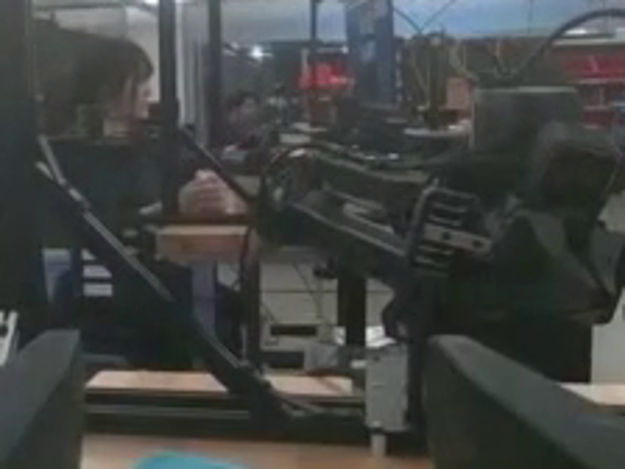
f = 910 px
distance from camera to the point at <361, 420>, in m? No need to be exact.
Around 0.78 m.
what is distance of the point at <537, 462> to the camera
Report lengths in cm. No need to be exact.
Around 9 cm.
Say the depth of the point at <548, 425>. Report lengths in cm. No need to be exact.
Around 9 cm.
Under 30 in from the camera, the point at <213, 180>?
No.
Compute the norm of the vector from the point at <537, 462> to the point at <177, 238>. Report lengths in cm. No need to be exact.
Around 170 cm.
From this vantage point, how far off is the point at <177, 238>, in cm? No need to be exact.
Around 177 cm.
